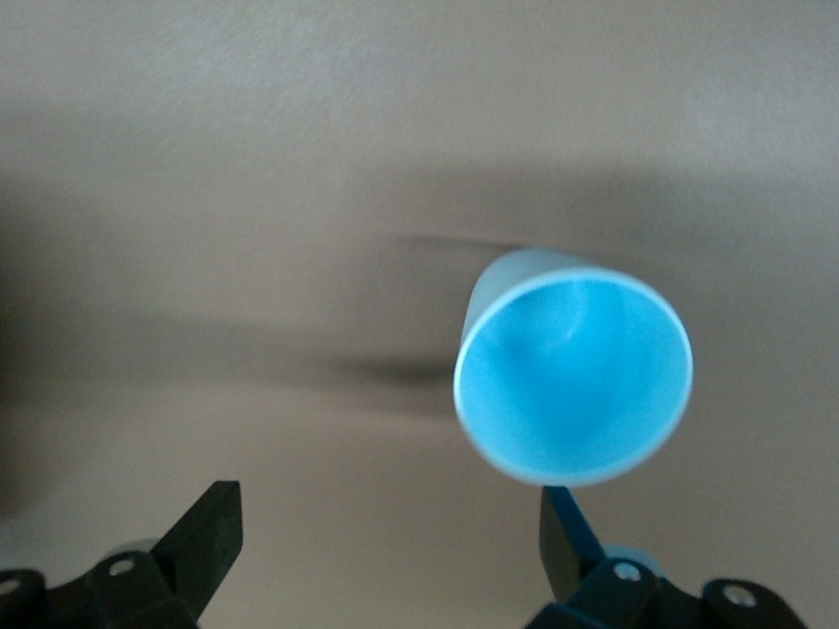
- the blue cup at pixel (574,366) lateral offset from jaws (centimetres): 8 right
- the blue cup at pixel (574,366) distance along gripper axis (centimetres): 7
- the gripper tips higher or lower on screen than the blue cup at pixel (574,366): lower
